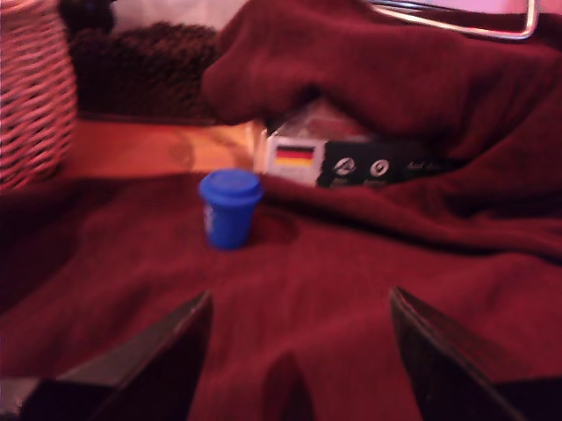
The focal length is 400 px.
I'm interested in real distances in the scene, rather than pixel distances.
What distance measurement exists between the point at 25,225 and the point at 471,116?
0.268 m

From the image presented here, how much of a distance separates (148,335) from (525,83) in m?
0.271

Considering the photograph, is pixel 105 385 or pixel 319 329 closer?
pixel 105 385

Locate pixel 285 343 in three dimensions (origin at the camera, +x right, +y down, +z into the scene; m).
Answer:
(0.001, 0.059, 0.181)

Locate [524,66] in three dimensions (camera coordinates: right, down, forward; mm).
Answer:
(153, -94, 252)

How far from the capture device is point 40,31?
22.6cm

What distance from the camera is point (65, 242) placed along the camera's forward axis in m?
0.214

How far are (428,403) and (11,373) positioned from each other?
148 mm

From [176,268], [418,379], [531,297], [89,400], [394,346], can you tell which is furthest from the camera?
[531,297]

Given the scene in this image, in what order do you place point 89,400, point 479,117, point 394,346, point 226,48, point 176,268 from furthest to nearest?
1. point 226,48
2. point 479,117
3. point 176,268
4. point 394,346
5. point 89,400

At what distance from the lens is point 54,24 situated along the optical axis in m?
0.245

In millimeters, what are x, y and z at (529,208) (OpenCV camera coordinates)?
(173, -4, 281)

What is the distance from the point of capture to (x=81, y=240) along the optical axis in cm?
21.8

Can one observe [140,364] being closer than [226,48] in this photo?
Yes

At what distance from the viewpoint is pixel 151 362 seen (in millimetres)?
86

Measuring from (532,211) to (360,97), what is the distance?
155 millimetres

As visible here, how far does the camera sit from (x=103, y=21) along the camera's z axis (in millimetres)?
344

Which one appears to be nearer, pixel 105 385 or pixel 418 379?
pixel 105 385

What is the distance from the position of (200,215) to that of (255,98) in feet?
0.268

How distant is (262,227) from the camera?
10.13 inches

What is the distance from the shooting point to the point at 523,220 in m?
0.280

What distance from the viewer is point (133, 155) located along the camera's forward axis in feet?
1.066

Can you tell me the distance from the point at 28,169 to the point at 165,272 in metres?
0.115
